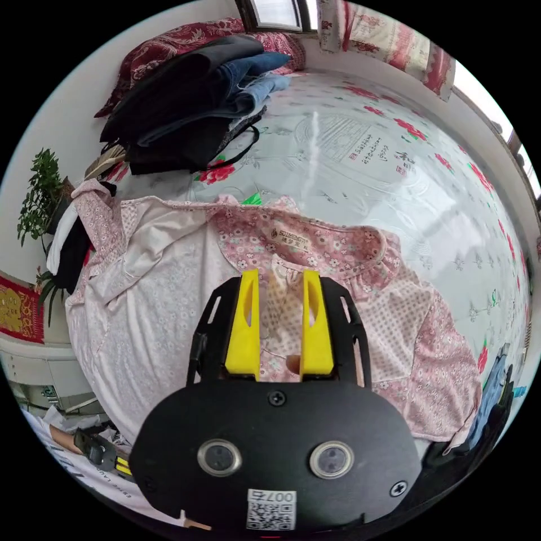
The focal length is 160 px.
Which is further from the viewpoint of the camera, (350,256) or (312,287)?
(350,256)

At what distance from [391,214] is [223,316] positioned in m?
0.316

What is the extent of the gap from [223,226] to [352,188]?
0.792 ft

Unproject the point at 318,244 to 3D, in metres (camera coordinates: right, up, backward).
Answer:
(0.062, 0.043, -0.200)

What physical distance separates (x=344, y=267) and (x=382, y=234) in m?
0.070

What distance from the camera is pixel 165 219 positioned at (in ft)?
0.706

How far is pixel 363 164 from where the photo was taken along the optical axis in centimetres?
25.6

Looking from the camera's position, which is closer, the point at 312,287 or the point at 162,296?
the point at 312,287

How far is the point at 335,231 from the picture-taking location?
0.192 meters

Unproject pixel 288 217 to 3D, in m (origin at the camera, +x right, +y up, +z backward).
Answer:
(0.023, 0.076, -0.194)

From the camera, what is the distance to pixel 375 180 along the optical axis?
9.64 inches

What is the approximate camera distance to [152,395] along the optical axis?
7.47 inches

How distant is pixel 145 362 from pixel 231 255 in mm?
246

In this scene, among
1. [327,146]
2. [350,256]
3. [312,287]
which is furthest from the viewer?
[327,146]

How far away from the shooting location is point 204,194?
26.9 centimetres

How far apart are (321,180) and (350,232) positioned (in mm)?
137

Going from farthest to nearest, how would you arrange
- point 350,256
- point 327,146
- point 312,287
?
point 327,146 > point 350,256 > point 312,287

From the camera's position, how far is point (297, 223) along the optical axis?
19.6 cm

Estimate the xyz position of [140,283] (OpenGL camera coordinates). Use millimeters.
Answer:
(-243, -11, -233)

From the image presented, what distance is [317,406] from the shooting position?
0.133 ft

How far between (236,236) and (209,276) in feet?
0.235

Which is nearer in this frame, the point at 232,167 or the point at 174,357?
the point at 174,357

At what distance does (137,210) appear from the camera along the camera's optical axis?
8.27 inches
